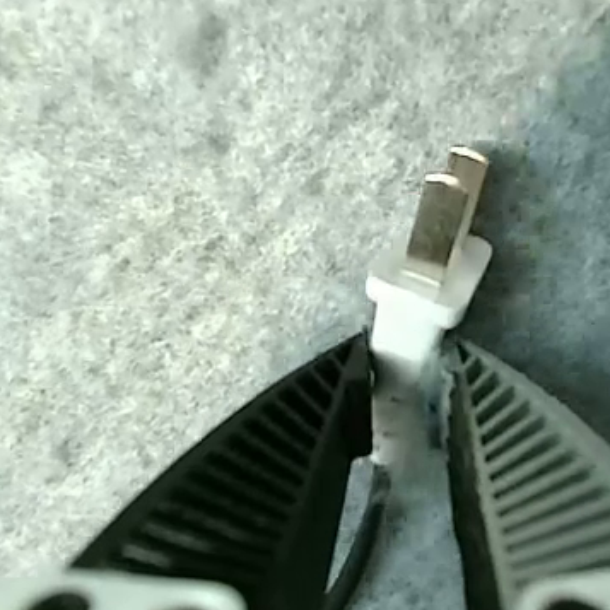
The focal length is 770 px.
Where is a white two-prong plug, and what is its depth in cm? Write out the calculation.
Position in the image: (422, 282)
Endpoints: (366, 285), (460, 319)
Size in pixels = √((460 - 366)² + (319 - 285)²) = 100 px
True size ≈ 1.5 cm
Distance from the camera = focal length · true size / size in pixels = 770 · 1.5 / 100 = 11.6 cm
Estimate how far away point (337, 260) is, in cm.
12.5
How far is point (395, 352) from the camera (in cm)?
12.4
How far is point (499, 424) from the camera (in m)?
0.106
